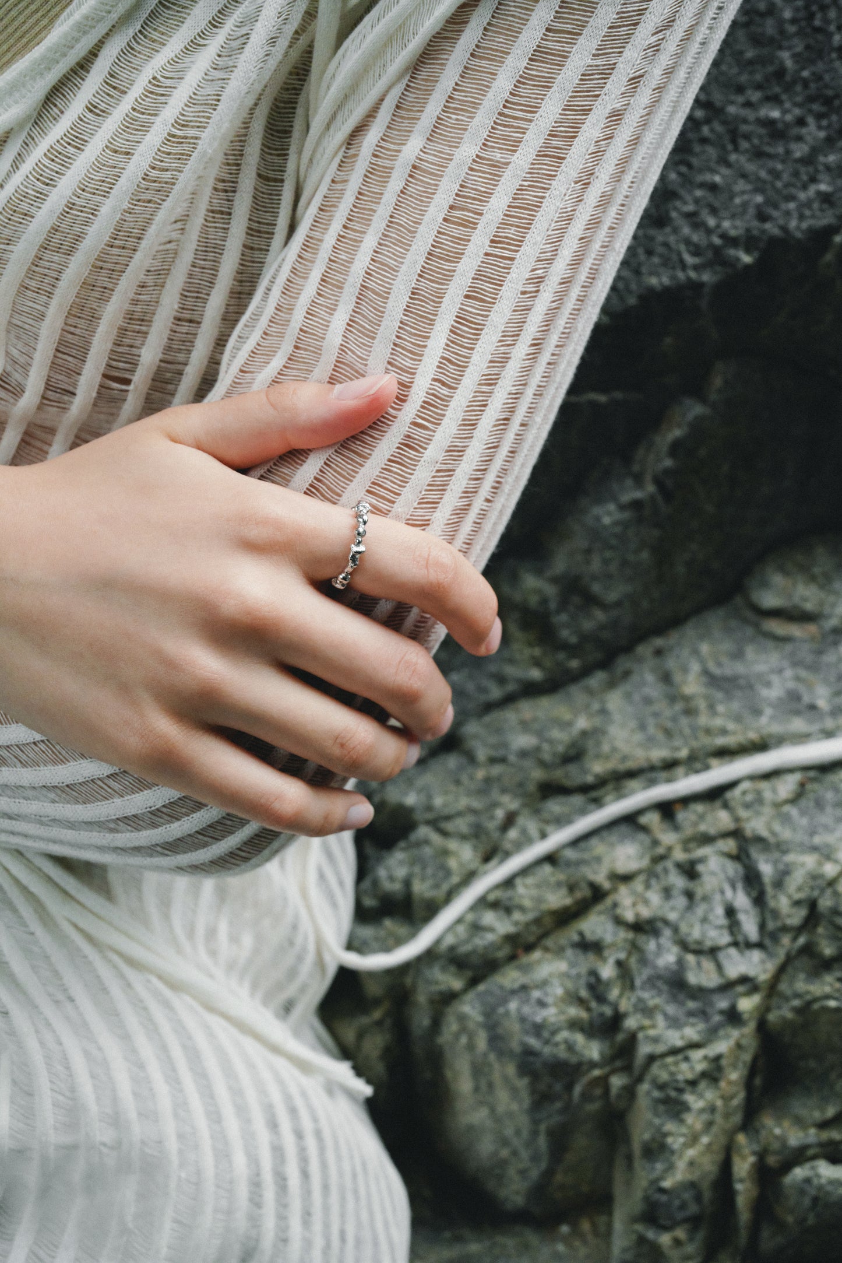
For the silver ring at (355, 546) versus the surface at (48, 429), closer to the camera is the silver ring at (355, 546).
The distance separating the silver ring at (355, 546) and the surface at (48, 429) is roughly 3.4 in.
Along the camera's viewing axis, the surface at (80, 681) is 8.5 in out.
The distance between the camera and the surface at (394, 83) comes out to 8.9 in.
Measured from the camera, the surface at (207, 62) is 8.8 in away.
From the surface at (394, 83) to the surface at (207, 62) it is 1.5 in.
